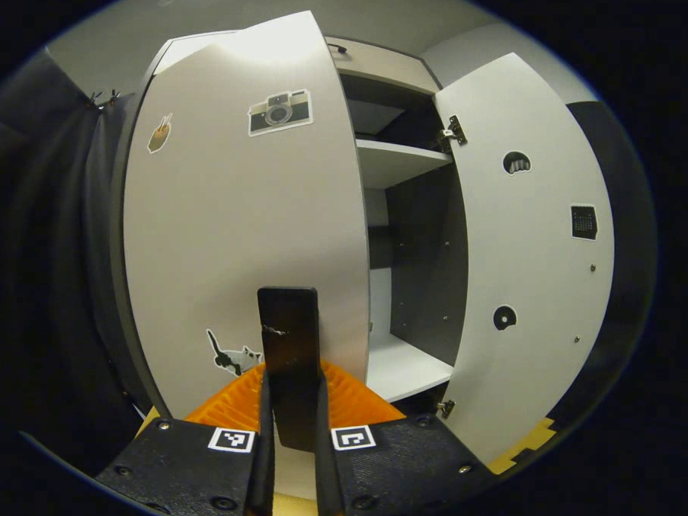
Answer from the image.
The shoe cabinet at (406, 206) appears at a camera distance of 5.4 inches.
The straight-line distance between point (116, 341) and the shoe cabinet at (406, 206) is 9.2 inches.
Point (465, 360) appears at a camera distance of 3.6 inches.
Point (385, 125) sits 5.2 inches from the camera.
From where the picture was taken, point (418, 379) is about 3.9 inches away.
The range from the camera to point (372, 306) is 6.4 inches.
